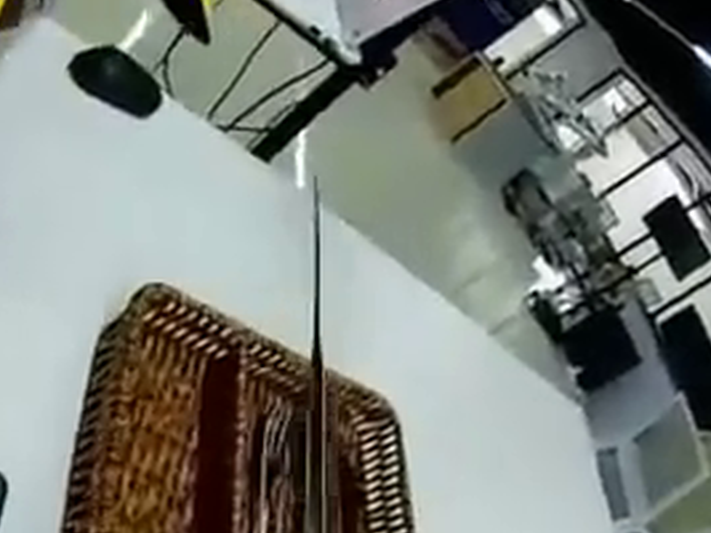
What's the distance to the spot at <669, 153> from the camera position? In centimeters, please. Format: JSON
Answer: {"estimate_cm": 467.2}
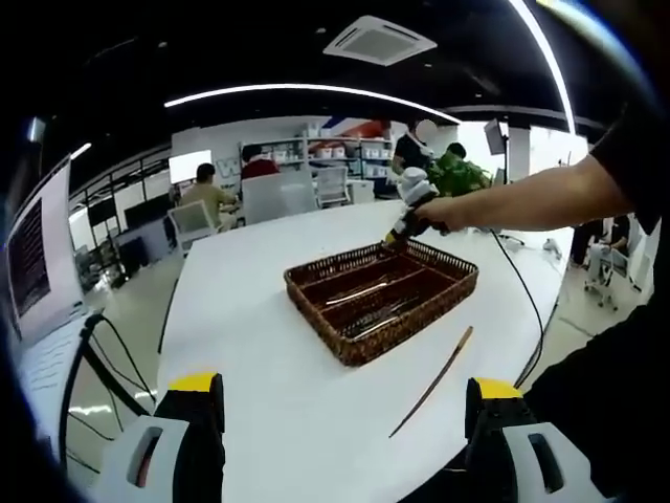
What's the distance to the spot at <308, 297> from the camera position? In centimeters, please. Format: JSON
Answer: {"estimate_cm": 40.4}
